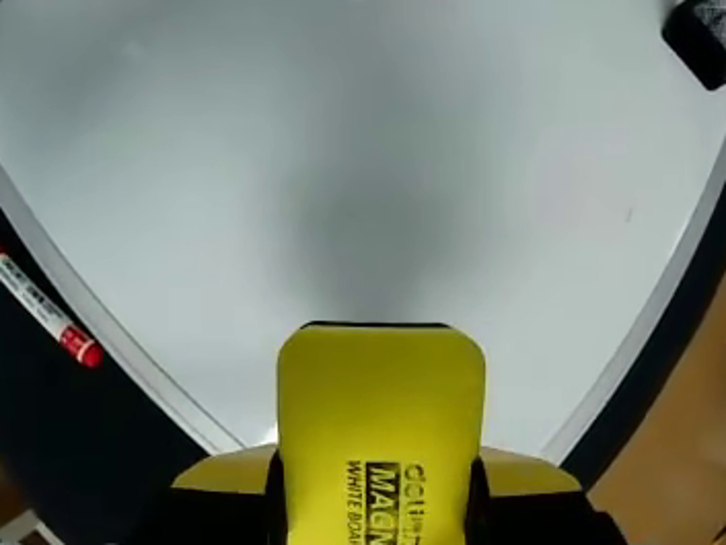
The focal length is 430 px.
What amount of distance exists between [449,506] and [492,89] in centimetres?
24.0

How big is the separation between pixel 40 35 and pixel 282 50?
21.0 cm

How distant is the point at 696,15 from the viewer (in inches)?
9.75

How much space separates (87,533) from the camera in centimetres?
21.3

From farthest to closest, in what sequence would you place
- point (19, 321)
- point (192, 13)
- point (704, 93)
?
point (704, 93) → point (192, 13) → point (19, 321)

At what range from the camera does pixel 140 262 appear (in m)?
0.225

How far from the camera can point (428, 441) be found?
0.295 ft

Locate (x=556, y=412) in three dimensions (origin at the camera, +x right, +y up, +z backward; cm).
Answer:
(11.7, -8.6, -23.7)

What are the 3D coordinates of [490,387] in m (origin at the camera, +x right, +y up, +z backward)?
(0.073, -0.066, -0.235)

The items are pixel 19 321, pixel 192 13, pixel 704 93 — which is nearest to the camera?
pixel 19 321

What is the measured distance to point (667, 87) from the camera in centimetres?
26.1

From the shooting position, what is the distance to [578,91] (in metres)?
0.253

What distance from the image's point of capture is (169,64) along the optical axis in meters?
0.235

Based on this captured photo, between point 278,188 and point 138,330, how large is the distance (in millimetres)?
114

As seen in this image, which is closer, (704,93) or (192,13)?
(192,13)

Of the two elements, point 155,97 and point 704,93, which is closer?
point 155,97

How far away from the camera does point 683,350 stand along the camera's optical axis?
0.254 meters

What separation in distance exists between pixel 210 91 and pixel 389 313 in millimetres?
170

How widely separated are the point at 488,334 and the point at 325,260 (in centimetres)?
10.0

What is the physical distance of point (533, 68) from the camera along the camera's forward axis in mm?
251

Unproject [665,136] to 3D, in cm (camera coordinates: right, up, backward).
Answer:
(22.7, 10.2, -25.7)

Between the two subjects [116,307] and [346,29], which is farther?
[346,29]

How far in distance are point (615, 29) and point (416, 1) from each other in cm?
16.5
